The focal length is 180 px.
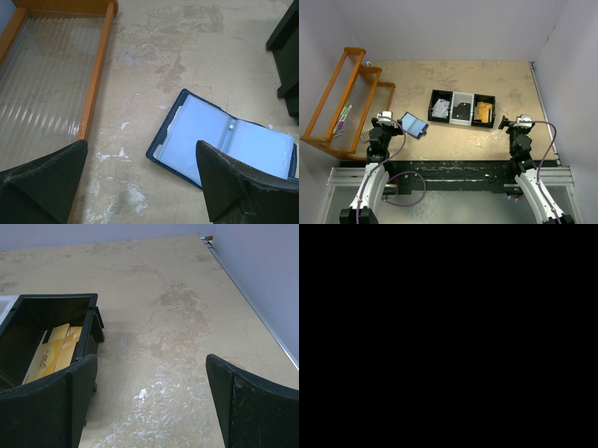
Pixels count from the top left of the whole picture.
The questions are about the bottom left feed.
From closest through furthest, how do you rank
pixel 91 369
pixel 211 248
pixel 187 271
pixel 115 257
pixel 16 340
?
pixel 91 369 < pixel 16 340 < pixel 187 271 < pixel 115 257 < pixel 211 248

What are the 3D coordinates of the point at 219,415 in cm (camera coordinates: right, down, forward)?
(4.5, 5.2, 12.2)

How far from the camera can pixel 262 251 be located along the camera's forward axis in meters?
0.389

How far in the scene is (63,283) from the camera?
429mm

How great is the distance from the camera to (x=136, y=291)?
41.1 centimetres

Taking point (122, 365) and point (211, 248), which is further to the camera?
point (211, 248)

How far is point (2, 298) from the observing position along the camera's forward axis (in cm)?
27.7

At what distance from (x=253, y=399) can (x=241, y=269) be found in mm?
470

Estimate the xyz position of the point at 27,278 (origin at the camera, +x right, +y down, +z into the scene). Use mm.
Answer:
(-308, -147, 444)

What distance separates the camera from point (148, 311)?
370 mm

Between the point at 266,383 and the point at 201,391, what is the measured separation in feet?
0.628

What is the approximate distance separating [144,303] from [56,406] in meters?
0.319

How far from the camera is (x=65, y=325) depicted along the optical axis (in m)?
0.313

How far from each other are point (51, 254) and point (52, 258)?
0.94 inches

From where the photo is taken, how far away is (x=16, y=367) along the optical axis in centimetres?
25.4

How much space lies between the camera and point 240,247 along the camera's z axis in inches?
18.11

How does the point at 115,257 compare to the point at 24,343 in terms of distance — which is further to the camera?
the point at 115,257
